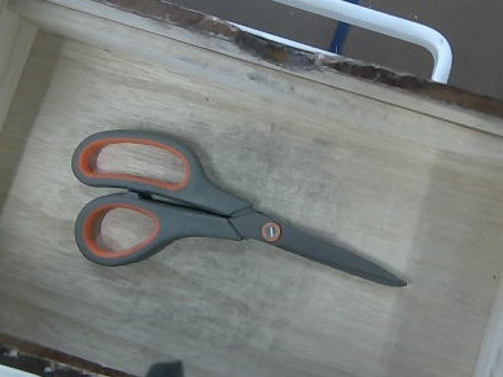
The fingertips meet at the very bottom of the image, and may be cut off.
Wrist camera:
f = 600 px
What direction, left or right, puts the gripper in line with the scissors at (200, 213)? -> left
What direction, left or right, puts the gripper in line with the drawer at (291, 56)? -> left
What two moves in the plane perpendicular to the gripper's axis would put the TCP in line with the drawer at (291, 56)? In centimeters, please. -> 2.8 cm left; 9.3 cm up
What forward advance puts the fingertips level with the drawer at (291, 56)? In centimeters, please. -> approx. 15.5 cm
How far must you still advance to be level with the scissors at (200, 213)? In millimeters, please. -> approx. 176 mm
